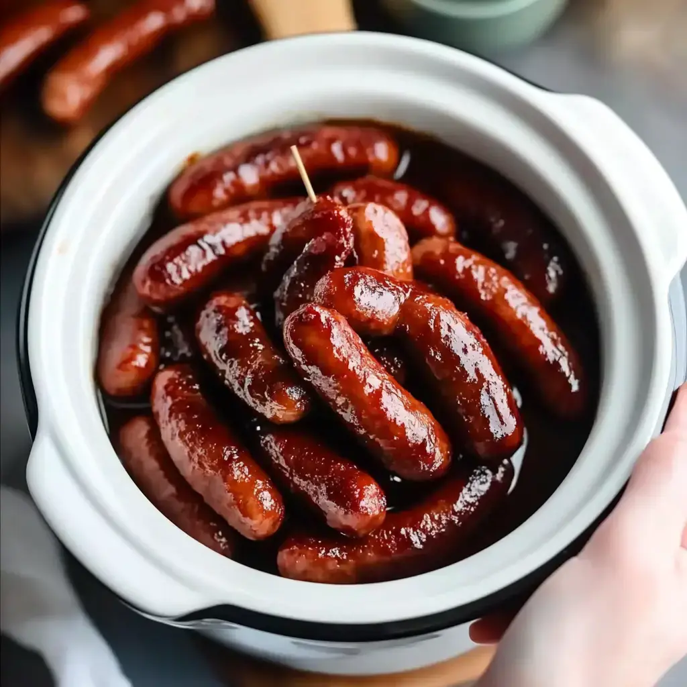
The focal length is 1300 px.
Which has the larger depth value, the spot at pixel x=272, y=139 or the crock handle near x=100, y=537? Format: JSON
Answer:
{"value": "spot at pixel x=272, y=139"}
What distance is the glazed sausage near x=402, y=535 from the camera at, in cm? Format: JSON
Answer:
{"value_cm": 45.3}
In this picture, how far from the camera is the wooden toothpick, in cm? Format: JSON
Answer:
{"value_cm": 48.8}
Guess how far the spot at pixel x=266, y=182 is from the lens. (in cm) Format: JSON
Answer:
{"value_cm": 52.3}
